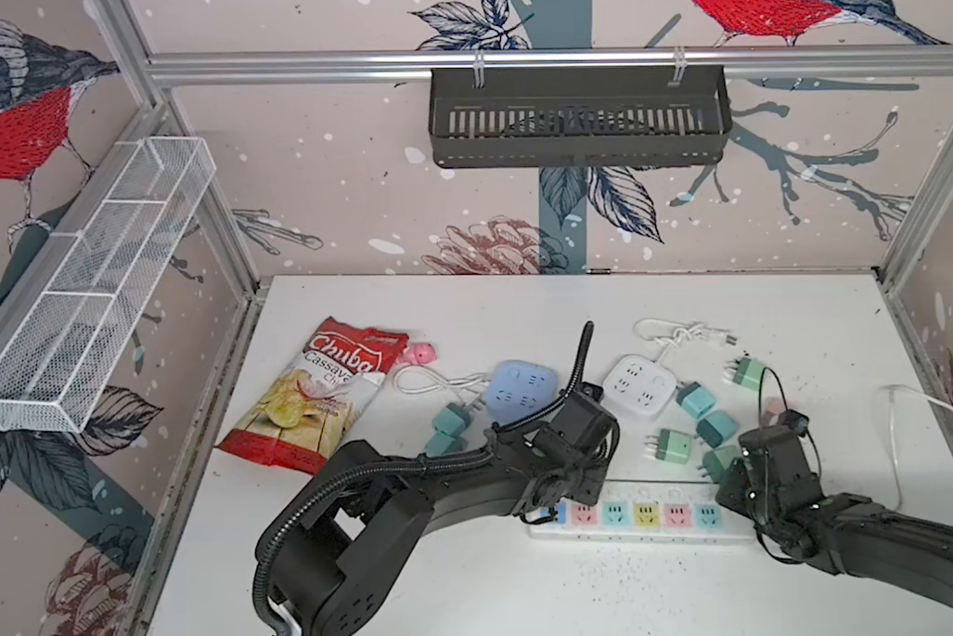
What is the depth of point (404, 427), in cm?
102.9
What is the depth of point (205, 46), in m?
0.935
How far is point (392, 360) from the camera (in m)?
1.069
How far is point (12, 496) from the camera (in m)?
0.737
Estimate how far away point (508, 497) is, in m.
0.650
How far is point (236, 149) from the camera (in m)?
1.075
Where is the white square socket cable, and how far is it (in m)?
(671, 333), 1.129 m
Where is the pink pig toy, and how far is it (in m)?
(419, 354), 1.102 m
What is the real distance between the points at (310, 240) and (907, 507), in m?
1.056
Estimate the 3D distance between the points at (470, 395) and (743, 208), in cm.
57.3
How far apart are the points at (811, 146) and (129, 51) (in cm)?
100.8
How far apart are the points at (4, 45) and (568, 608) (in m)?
0.919
